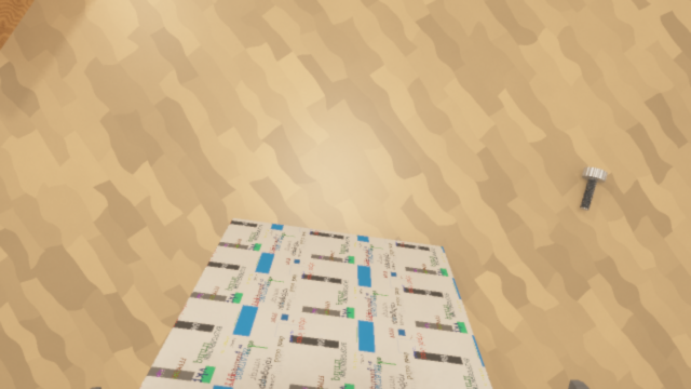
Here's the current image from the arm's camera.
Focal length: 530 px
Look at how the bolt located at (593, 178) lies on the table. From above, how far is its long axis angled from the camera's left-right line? 71 deg
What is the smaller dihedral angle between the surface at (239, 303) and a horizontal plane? 64 deg
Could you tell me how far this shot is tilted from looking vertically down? 5 deg
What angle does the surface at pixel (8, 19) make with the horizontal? 90 deg
